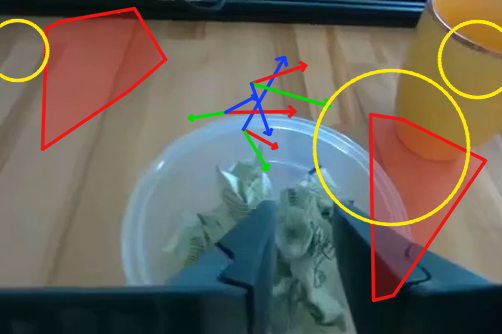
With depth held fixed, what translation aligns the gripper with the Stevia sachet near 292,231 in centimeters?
To point right at the Stevia sachet near 292,231, I need to shift 0.5 centimetres left and 1.7 centimetres down.
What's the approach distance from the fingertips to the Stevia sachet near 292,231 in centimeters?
The axial distance from the jaws to the Stevia sachet near 292,231 is 2.0 centimetres.
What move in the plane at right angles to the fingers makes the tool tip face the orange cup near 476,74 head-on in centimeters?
Along its own axes, the gripper should go toward the orange cup near 476,74 by 10.0 centimetres right and 3.4 centimetres up.
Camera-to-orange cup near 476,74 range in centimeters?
From where the picture was taken, the orange cup near 476,74 is about 19.1 centimetres away.
